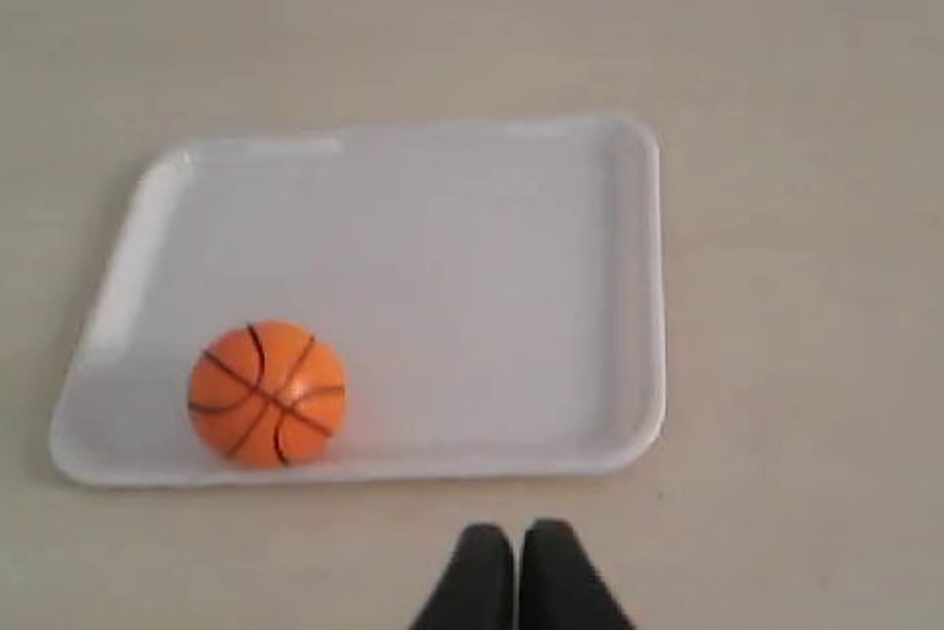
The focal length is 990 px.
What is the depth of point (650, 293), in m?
0.429
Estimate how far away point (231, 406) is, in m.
0.363
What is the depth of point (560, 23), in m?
0.552
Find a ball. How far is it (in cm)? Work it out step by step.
Position in the image: (269, 394)
Edge pixels: (189, 395), (345, 395)
Span in pixels = 345 - 189 = 156 px
True span ≈ 5.7 cm
Depth = focal length * true span / span in pixels = 990 * 5.7 / 156 = 36.2 cm
